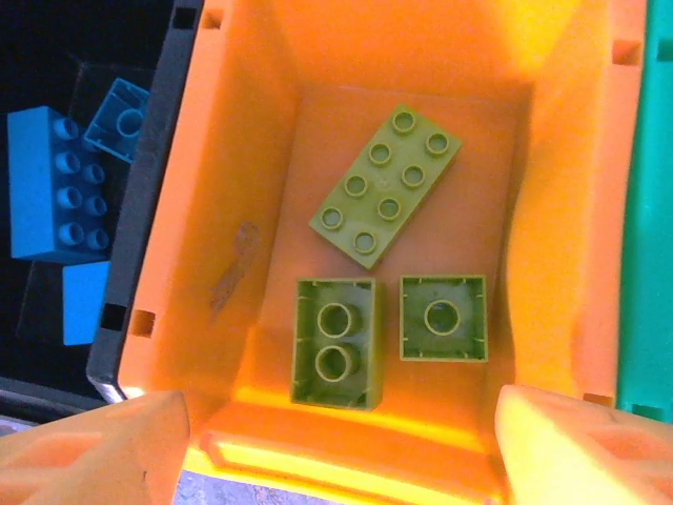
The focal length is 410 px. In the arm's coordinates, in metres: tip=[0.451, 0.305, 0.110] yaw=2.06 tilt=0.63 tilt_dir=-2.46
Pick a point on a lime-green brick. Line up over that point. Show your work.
Lime-green brick: pixel (338, 362)
Spot straight below the gripper: (365, 377)
Offset right in the picture: about -0.011 m
Offset up in the picture: about 0.005 m
Picture right, in the arm's axes = (cos(yaw), sin(yaw)) = (cos(2.06), sin(2.06)) = (-0.470, 0.883)
Picture up, in the arm's axes = (-sin(yaw), cos(yaw)) = (-0.883, -0.470)
Move = offset right * picture right + offset up * picture up = -0.011 * (-0.470, 0.883) + 0.005 * (-0.883, -0.470) = (0.001, -0.012) m
Goal = tip + move = (0.451, 0.305) + (0.001, -0.012) = (0.452, 0.293) m
Distance to move = sqrt(0.001^2 + (-0.012)^2) = 0.012 m
Lined up already (within 0.02 m)? 0.012 < 0.02, so yes
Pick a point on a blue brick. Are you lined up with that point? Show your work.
Blue brick: pixel (57, 205)
Spot straight below the gripper: (365, 377)
Offset right in the picture: about -0.127 m
Offset up in the picture: about 0.071 m
Picture right, in the arm's axes = (cos(yaw), sin(yaw)) = (cos(2.06), sin(2.06)) = (-0.470, 0.883)
Picture up, in the arm's axes = (-sin(yaw), cos(yaw)) = (-0.883, -0.470)
Move = offset right * picture right + offset up * picture up = -0.127 * (-0.470, 0.883) + 0.071 * (-0.883, -0.470) = (-0.003, -0.146) m
Goal = tip + move = (0.451, 0.305) + (-0.003, -0.146) = (0.448, 0.159) m
Distance to move = sqrt((-0.003)^2 + (-0.146)^2) = 0.146 m
Lined up (within 0.02 m)? 0.146 >= 0.02, so no
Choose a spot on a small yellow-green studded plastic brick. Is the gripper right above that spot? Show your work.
Small yellow-green studded plastic brick: pixel (398, 167)
Spot straight below the gripper: (365, 377)
Offset right in the picture: about 0.015 m
Offset up in the picture: about 0.080 m
Picture right, in the arm's axes = (cos(yaw), sin(yaw)) = (cos(2.06), sin(2.06)) = (-0.470, 0.883)
Picture up, in the arm's axes = (-sin(yaw), cos(yaw)) = (-0.883, -0.470)
Move = offset right * picture right + offset up * picture up = 0.015 * (-0.470, 0.883) + 0.080 * (-0.883, -0.470) = (-0.078, -0.024) m
Goal = tip + move = (0.451, 0.305) + (-0.078, -0.024) = (0.373, 0.281) m
Distance to move = sqrt((-0.078)^2 + (-0.024)^2) = 0.082 m
Lined up (within 0.02 m)? 0.082 >= 0.02, so no
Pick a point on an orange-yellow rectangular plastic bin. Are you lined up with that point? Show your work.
Orange-yellow rectangular plastic bin: pixel (296, 79)
Spot straight below the gripper: (365, 377)
Offset right in the picture: about -0.026 m
Offset up in the picture: about 0.124 m
Picture right, in the arm's axes = (cos(yaw), sin(yaw)) = (cos(2.06), sin(2.06)) = (-0.470, 0.883)
Picture up, in the arm's axes = (-sin(yaw), cos(yaw)) = (-0.883, -0.470)
Move = offset right * picture right + offset up * picture up = -0.026 * (-0.470, 0.883) + 0.124 * (-0.883, -0.470) = (-0.097, -0.081) m
Goal = tip + move = (0.451, 0.305) + (-0.097, -0.081) = (0.354, 0.224) m
Distance to move = sqrt((-0.097)^2 + (-0.081)^2) = 0.126 m
Lined up (within 0.02 m)? 0.126 >= 0.02, so no
